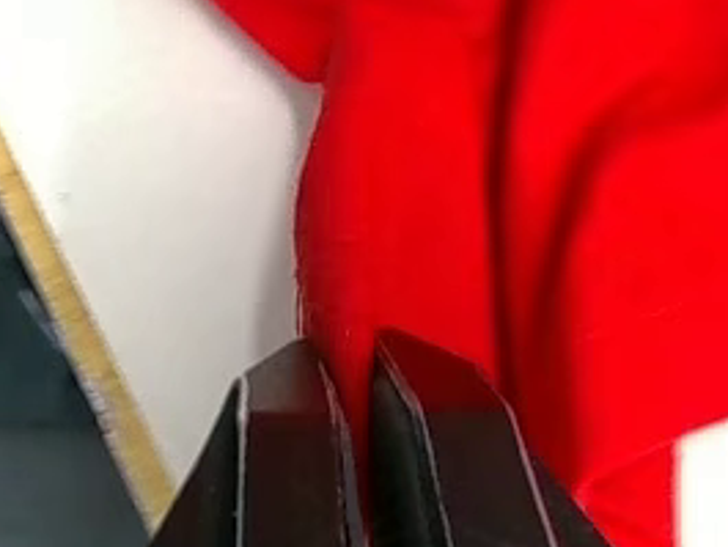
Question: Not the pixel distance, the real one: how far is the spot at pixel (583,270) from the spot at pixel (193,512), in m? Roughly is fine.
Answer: 0.05 m

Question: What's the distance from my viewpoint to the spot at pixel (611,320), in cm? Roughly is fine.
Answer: 11 cm

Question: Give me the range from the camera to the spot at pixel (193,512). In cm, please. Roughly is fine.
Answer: 7 cm

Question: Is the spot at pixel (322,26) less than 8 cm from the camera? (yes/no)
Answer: no

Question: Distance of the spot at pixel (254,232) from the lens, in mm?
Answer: 126 mm

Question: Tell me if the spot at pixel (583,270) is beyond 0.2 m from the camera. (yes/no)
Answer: no

